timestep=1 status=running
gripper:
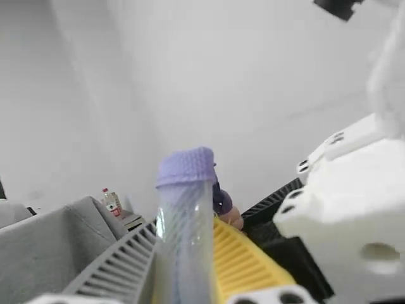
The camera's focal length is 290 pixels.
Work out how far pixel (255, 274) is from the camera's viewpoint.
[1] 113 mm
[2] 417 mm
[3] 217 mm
1

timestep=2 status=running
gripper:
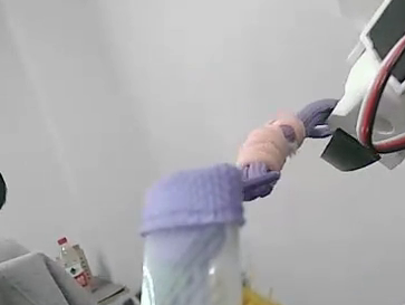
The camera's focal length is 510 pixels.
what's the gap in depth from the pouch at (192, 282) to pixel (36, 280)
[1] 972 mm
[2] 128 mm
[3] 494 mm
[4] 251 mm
3

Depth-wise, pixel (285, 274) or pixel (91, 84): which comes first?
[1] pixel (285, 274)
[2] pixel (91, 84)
1

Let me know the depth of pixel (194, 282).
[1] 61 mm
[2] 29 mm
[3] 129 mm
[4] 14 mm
3

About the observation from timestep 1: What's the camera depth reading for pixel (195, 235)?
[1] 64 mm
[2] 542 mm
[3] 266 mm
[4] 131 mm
4

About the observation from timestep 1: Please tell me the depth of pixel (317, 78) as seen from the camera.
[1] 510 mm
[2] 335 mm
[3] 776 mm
3

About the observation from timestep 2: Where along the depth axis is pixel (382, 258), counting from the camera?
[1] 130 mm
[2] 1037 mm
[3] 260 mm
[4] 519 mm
2

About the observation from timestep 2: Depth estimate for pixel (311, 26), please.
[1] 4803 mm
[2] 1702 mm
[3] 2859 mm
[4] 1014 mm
4

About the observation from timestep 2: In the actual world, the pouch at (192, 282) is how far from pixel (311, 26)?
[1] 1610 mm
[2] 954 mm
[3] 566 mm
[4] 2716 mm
2

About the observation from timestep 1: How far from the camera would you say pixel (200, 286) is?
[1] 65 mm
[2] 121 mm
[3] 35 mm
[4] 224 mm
2

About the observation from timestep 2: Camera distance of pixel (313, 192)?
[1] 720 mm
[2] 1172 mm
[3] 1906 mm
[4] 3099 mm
2

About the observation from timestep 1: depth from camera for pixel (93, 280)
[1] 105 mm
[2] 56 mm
1

